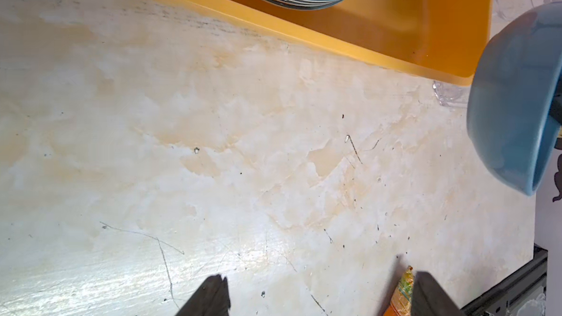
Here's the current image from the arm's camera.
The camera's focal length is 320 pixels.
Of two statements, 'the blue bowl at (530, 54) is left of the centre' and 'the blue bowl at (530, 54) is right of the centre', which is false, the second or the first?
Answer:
The first.
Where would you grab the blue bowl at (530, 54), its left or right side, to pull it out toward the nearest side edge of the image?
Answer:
Right.
